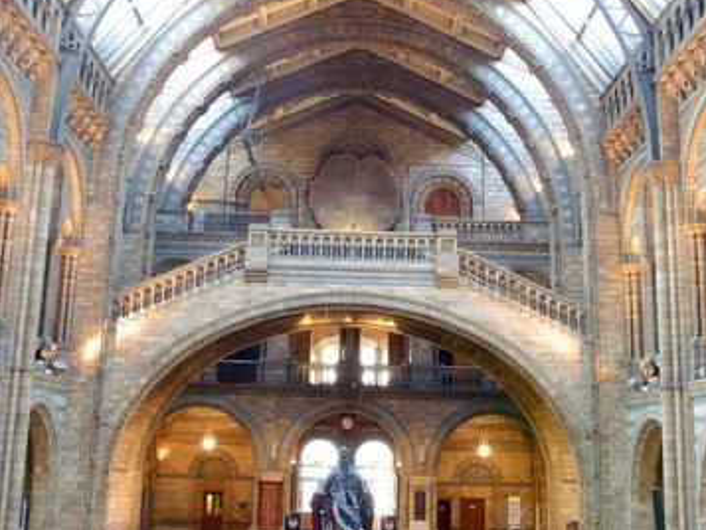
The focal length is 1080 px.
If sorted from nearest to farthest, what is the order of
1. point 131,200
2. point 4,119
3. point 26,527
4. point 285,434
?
1. point 4,119
2. point 26,527
3. point 131,200
4. point 285,434

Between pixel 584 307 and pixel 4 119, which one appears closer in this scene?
pixel 4 119

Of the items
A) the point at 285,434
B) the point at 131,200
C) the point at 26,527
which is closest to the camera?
the point at 26,527

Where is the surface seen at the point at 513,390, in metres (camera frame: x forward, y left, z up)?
(31.75, -4.68, -3.59)

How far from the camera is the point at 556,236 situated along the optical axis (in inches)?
1288

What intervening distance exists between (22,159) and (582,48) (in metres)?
15.1

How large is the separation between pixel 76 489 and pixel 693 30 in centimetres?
1830

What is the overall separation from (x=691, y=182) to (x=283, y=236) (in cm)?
1067

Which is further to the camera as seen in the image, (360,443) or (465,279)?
(360,443)

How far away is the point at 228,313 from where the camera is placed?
2820cm

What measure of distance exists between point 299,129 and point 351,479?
84.3ft

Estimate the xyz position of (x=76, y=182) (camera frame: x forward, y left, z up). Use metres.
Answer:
(27.22, 6.95, 2.10)

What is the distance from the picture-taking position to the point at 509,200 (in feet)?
145

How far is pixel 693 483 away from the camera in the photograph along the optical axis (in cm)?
2291

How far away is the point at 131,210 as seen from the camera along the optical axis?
33.4 metres

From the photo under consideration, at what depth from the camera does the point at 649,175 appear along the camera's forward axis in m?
24.4

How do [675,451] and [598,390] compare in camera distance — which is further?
[598,390]

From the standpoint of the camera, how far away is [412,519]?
130ft

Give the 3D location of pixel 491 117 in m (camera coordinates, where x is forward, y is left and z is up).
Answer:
(39.91, -5.21, 5.55)

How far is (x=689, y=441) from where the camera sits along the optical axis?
76.4 ft

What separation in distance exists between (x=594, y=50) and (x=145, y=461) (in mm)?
19530

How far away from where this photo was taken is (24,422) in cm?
2346

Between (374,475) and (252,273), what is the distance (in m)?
16.0
